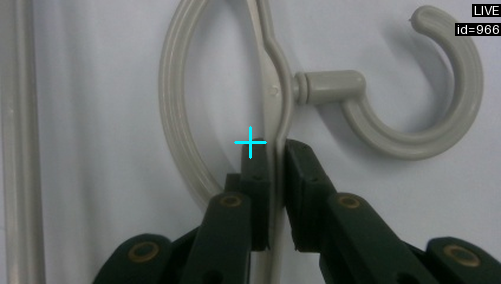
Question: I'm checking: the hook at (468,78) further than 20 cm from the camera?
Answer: no

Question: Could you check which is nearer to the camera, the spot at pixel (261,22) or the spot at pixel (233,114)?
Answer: the spot at pixel (261,22)

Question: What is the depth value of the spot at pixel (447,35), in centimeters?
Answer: 9.5 cm

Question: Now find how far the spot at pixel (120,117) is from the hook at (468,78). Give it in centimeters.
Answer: 14.2 cm

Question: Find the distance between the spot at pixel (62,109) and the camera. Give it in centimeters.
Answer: 11.3 cm

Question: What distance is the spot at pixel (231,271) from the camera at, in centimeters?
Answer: 4.4 cm

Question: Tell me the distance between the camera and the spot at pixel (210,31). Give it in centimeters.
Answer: 11.6 cm

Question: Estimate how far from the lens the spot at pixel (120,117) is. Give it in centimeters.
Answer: 11.4 cm

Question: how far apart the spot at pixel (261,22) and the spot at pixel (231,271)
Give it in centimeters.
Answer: 8.4 cm

